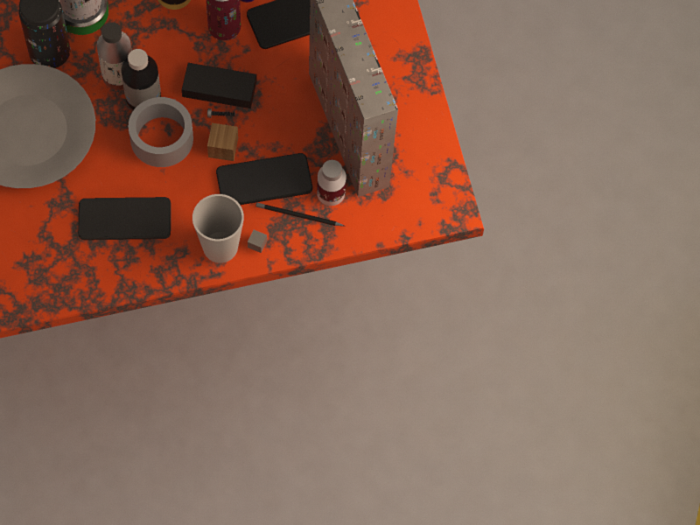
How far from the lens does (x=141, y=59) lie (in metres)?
3.063

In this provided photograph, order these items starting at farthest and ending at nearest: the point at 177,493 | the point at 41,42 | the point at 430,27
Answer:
the point at 430,27, the point at 177,493, the point at 41,42

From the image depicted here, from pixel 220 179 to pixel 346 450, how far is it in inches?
32.52

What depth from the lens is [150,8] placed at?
10.646ft

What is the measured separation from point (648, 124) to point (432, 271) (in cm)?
55.0

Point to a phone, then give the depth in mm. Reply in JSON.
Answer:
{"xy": [279, 22], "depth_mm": 3233}

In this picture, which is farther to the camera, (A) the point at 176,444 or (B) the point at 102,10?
(A) the point at 176,444

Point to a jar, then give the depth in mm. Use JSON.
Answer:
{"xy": [45, 31], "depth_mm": 3080}

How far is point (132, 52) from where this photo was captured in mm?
3067

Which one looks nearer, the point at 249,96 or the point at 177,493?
the point at 249,96

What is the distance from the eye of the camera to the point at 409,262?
3.916 meters

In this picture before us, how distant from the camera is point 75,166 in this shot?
122.48 inches

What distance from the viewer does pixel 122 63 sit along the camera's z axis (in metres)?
3.112

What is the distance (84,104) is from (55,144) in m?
0.079

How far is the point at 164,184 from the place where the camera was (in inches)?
123.08

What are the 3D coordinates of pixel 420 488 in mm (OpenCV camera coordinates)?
(132, 423, 3741)

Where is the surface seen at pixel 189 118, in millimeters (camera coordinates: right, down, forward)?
(-250, -224, 3118)

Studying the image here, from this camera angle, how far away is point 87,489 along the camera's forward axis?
3.722 meters

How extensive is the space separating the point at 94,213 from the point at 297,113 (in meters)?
0.361
